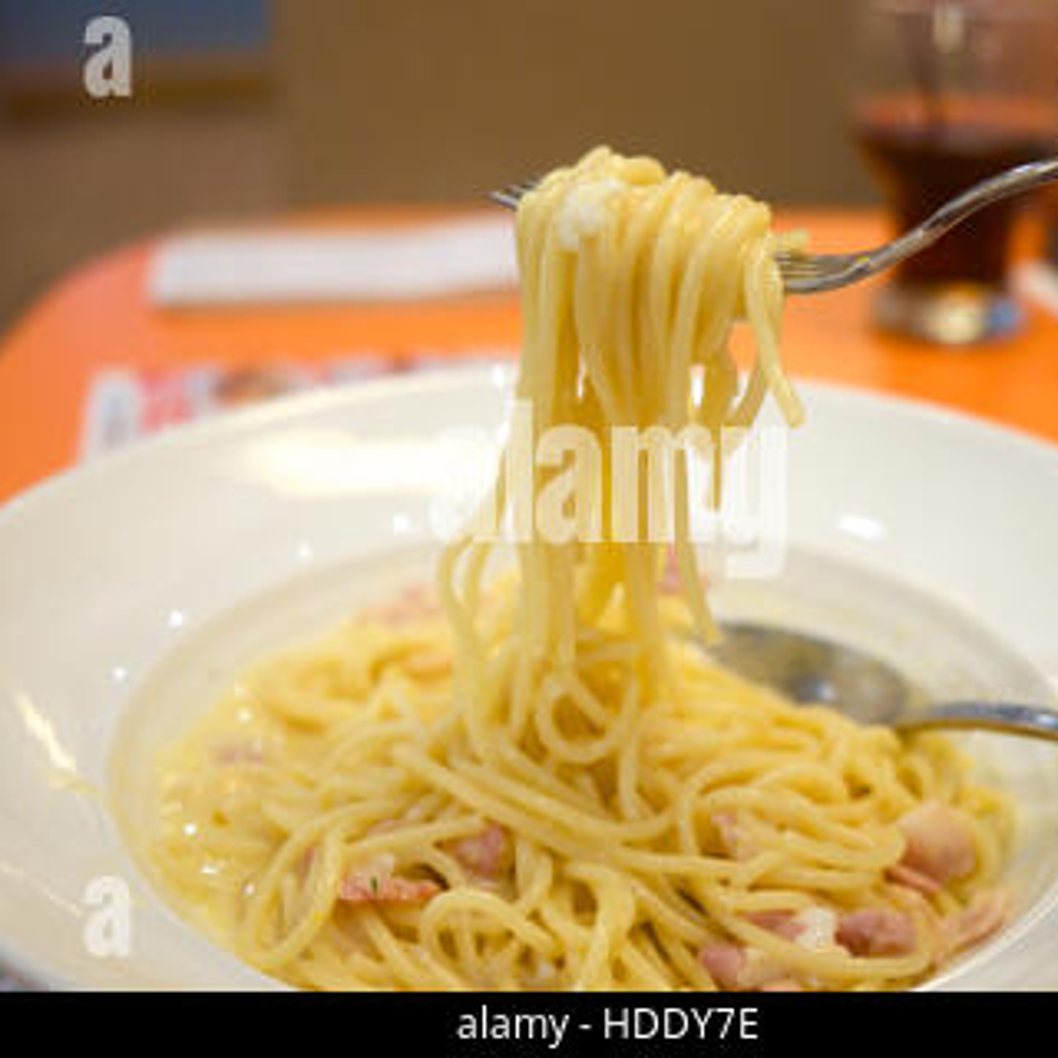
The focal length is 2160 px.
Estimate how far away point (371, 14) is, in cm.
108.2
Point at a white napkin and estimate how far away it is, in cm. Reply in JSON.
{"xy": [335, 266], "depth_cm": 78.5}
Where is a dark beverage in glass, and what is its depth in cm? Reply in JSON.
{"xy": [930, 183], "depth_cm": 69.5}
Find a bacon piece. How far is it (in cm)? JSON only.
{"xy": [385, 884], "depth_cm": 46.0}
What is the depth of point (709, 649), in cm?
54.5
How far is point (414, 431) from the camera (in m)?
0.58
